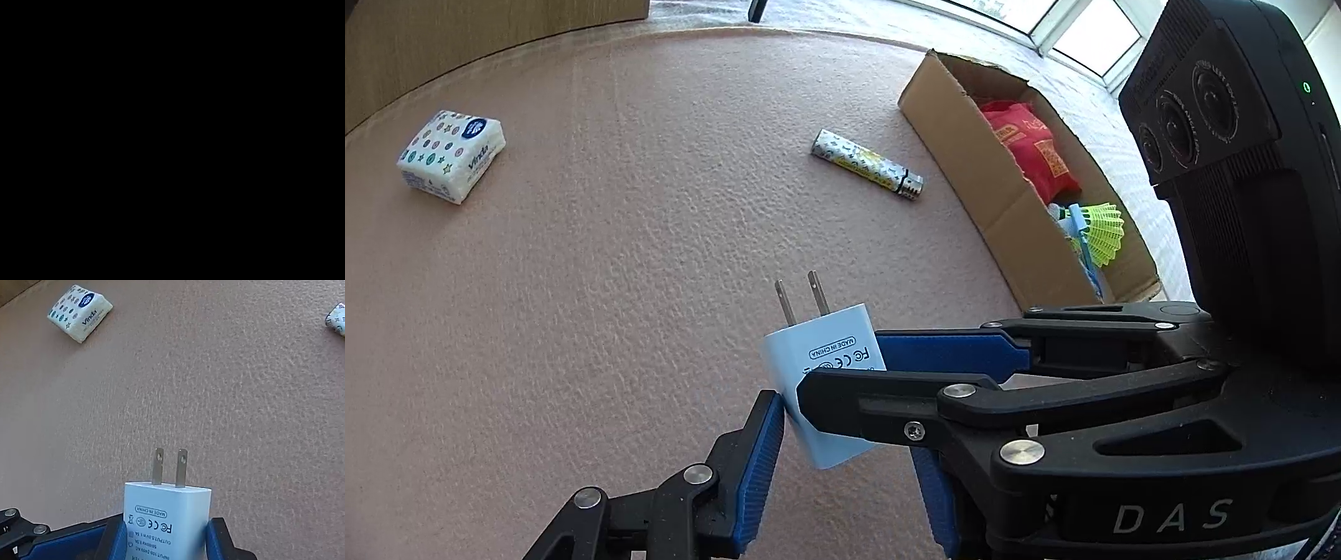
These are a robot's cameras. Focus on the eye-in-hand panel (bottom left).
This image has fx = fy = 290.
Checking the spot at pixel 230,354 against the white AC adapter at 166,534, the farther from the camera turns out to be the spot at pixel 230,354.
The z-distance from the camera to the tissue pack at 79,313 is 0.28 m.
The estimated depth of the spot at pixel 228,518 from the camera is 0.17 m.
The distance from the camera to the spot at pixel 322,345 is 0.18 m.
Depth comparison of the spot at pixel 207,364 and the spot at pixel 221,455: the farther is the spot at pixel 207,364.
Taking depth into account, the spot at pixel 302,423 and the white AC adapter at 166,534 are 0.11 m apart.
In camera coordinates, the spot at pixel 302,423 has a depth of 0.17 m.
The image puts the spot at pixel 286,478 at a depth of 0.16 m.
